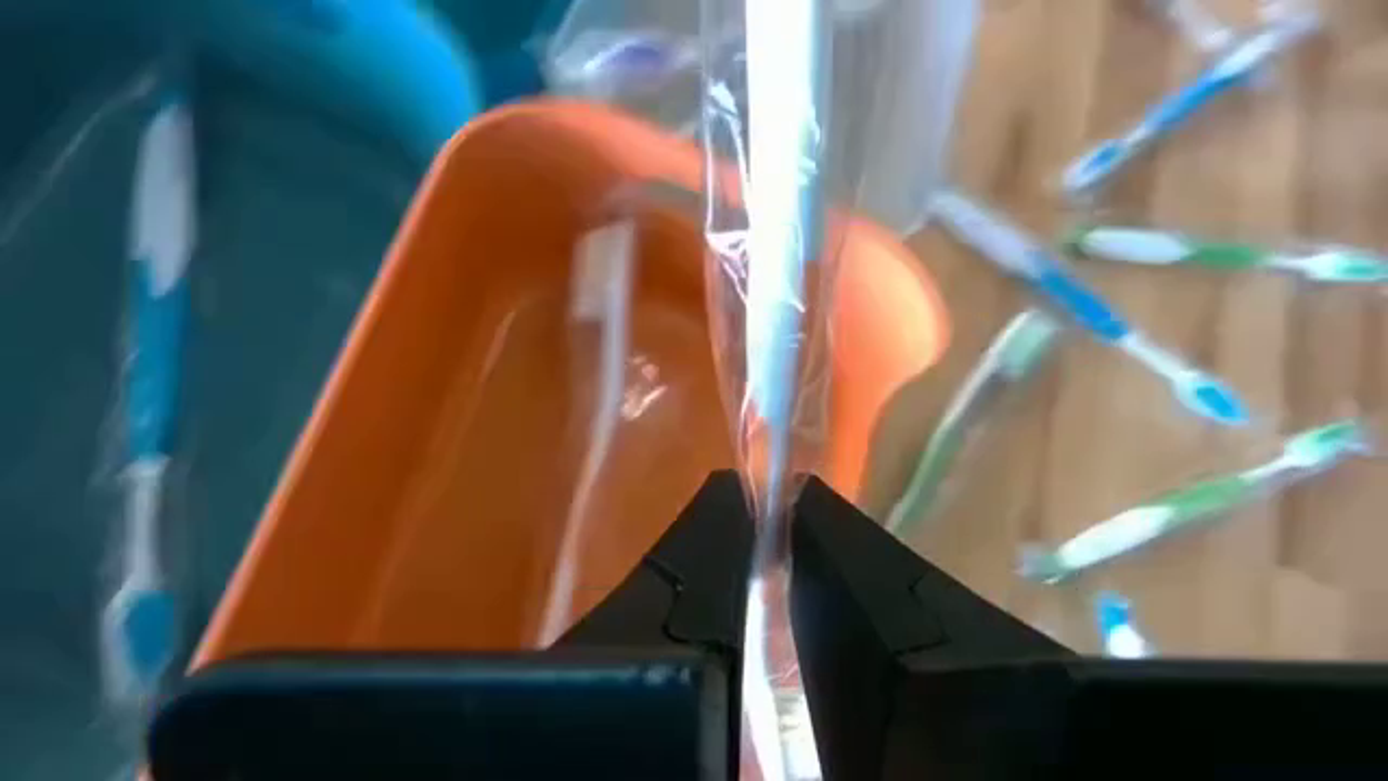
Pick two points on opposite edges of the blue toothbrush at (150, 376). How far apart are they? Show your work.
True span ≈ 17.4 cm
Endpoints: (136, 702), (163, 100)
Apparent span = √((163 − 136)² + (702 − 100)²) = 603 px
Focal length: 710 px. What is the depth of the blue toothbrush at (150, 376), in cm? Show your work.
Distance from the camera = focal length × true span ÷ apparent span = 710 × 17.4 ÷ 603 = 20.5 cm
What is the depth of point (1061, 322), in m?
0.31
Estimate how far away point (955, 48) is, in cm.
25.1
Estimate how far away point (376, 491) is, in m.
0.19
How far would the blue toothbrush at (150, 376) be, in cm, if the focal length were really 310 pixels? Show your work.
Distance from the camera = focal length × true span ÷ apparent span = 310 × 17.4 ÷ 603 = 8.9 cm
